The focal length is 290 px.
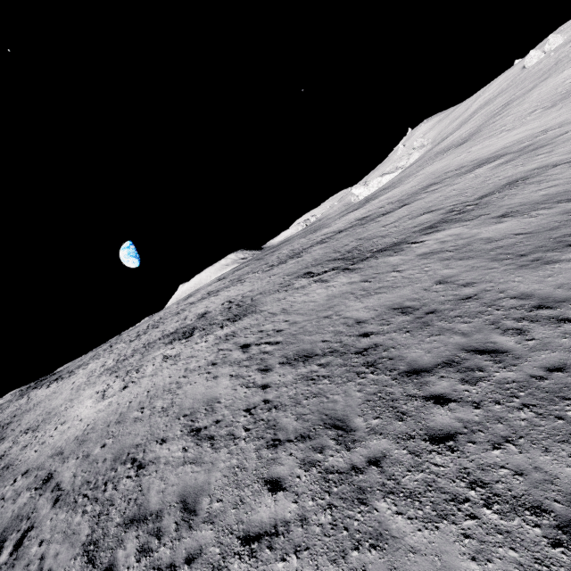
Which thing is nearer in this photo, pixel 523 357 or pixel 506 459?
pixel 506 459

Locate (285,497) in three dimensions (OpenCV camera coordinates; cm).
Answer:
(1, 440, 592)

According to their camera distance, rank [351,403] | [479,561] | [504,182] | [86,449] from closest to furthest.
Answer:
[479,561] < [351,403] < [86,449] < [504,182]

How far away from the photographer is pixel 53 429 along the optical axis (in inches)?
811

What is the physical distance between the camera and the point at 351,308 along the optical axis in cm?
1320

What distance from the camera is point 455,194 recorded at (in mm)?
24641

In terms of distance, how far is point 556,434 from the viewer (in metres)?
4.74

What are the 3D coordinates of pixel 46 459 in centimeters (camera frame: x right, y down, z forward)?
(-1252, 915, 1498)

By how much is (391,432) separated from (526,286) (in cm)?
657

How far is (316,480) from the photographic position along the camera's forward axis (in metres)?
5.95

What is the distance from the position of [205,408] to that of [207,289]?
1992 inches

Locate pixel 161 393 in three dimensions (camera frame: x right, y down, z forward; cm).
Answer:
(-647, 563, 1495)

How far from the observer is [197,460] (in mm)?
8352

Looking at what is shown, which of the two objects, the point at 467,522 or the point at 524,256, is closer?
the point at 467,522

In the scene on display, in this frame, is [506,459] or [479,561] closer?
[479,561]

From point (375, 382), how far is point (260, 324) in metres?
10.4

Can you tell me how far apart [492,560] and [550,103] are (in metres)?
51.0

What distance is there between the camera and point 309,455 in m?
6.62

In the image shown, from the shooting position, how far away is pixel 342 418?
283 inches

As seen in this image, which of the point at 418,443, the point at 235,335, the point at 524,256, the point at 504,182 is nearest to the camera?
the point at 418,443

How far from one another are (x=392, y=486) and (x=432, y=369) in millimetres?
3231

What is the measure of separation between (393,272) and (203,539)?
1310 centimetres

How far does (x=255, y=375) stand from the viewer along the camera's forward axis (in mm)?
11531
